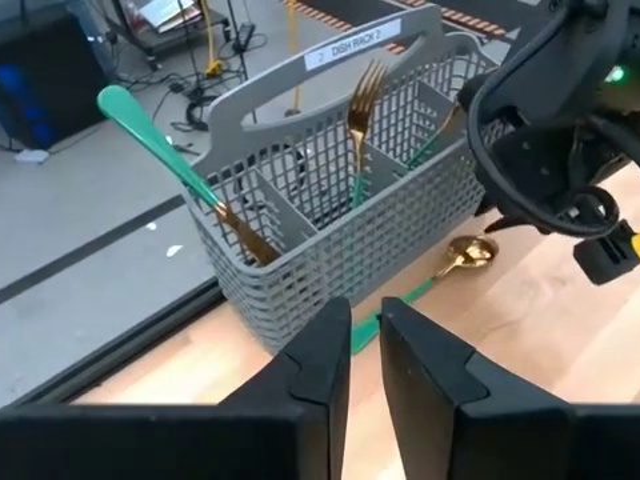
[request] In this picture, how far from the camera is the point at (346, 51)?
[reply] About 13.2 in
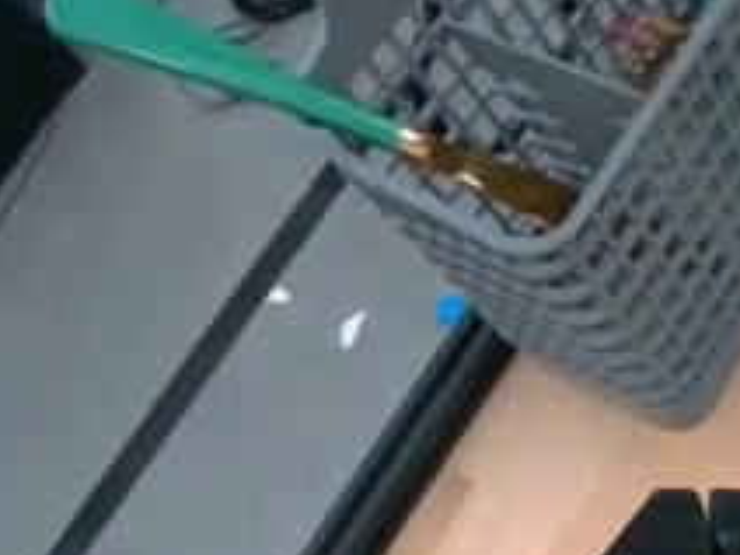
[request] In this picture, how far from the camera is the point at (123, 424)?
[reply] About 73.8 in
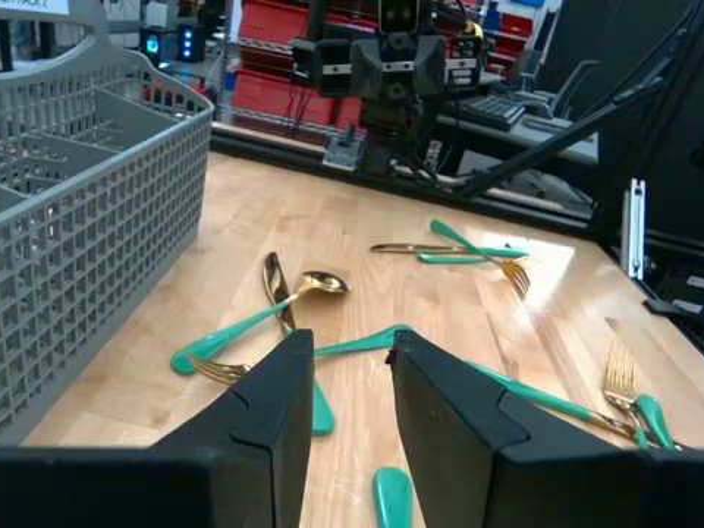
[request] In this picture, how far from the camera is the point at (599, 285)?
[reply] About 24.4 in
